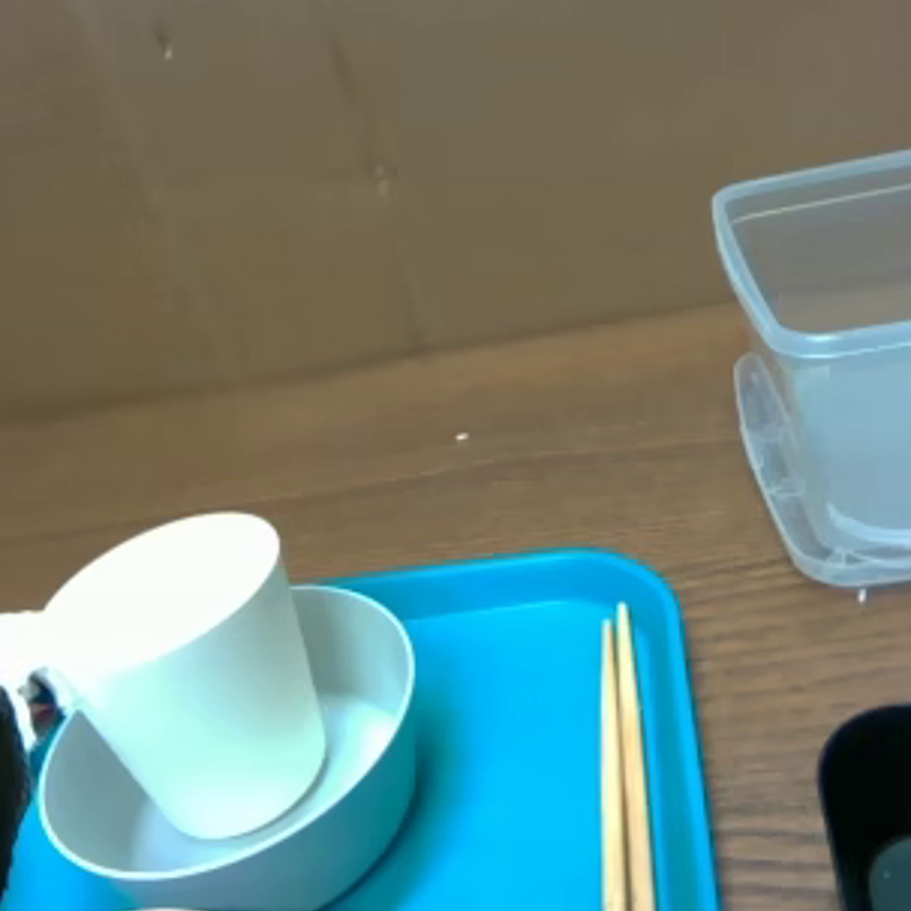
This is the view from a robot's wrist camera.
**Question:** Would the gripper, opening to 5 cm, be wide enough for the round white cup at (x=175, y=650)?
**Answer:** no

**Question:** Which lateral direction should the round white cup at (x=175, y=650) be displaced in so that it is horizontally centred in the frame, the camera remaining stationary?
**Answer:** right

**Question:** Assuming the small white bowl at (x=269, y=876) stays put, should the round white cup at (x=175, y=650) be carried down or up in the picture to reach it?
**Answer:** down

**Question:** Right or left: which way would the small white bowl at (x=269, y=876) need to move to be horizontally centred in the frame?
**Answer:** right

